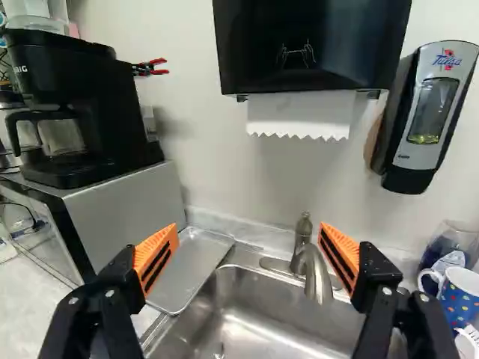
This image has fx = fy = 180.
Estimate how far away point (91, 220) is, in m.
0.416
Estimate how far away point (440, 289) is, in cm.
39.1
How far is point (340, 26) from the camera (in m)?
0.242
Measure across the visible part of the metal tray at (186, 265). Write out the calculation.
Real span ≈ 31.1 cm
Endpoints: (157, 307), (211, 231)
Span in the image = √((211 - 157)² + (307 - 231)²) = 93 px
